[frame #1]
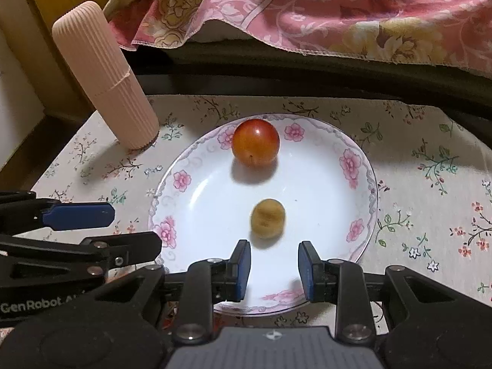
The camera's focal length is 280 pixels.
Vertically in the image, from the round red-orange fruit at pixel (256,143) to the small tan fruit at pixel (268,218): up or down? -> down
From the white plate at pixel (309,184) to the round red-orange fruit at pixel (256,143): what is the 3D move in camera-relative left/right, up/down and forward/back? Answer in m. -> 0.044 m left, 0.033 m up, 0.013 m back
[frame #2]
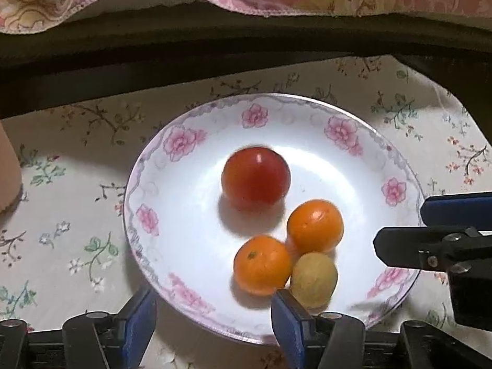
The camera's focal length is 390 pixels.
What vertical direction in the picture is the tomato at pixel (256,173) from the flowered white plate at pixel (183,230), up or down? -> up
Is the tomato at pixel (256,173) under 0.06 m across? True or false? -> true
